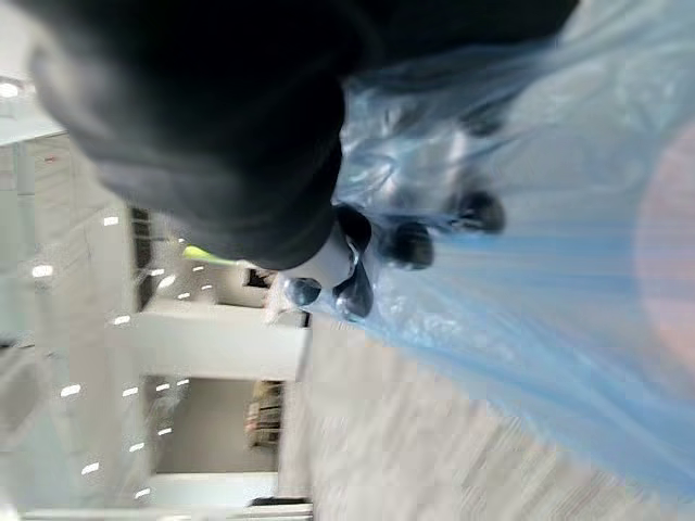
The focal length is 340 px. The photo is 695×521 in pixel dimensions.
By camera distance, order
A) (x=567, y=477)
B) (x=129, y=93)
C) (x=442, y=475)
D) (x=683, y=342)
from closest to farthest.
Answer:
(x=129, y=93)
(x=683, y=342)
(x=567, y=477)
(x=442, y=475)

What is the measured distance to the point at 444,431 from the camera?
1269 millimetres

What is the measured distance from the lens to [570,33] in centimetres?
19.6

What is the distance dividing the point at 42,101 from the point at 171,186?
0.151 feet

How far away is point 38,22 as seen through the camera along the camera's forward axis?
65 millimetres

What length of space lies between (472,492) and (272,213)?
1.311m

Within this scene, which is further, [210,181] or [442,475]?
[442,475]

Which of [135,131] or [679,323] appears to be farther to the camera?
[679,323]

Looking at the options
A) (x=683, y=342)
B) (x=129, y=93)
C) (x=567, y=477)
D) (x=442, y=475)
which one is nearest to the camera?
(x=129, y=93)

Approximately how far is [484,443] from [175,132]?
4.074ft

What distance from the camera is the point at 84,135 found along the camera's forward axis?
8.5 cm

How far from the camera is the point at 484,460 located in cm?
105.3

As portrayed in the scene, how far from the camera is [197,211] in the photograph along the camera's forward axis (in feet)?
0.274

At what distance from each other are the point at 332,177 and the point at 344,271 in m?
0.066

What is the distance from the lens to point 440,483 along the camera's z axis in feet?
4.127

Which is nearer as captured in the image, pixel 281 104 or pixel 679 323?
pixel 281 104

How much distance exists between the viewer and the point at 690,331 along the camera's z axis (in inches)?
7.11

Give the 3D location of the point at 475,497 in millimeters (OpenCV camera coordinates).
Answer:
(450, 704, 1078)

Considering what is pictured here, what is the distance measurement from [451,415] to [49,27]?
4.558 feet

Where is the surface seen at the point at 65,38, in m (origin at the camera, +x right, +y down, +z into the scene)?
(-0.051, -0.045, 0.064)

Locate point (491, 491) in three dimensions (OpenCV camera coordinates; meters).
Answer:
(0.471, 0.642, 1.014)

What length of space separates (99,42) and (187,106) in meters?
0.020

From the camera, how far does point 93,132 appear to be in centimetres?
7.4
